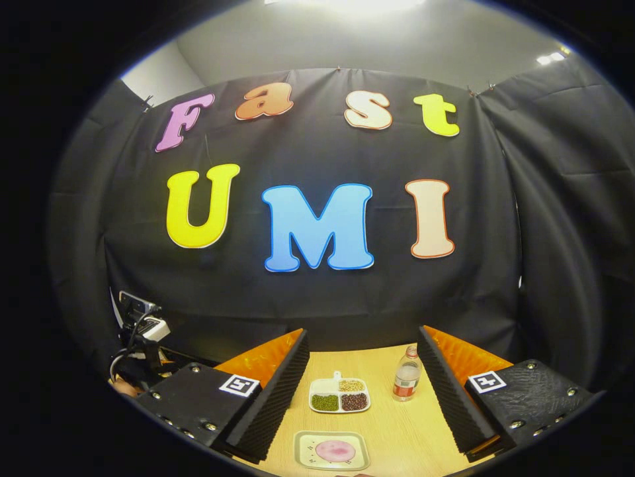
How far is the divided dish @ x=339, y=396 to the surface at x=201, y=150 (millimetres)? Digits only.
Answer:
1004
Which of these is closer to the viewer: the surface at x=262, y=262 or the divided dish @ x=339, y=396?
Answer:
divided dish @ x=339, y=396
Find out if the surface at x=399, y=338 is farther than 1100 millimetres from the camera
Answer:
No
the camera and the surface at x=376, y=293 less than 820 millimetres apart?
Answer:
Yes
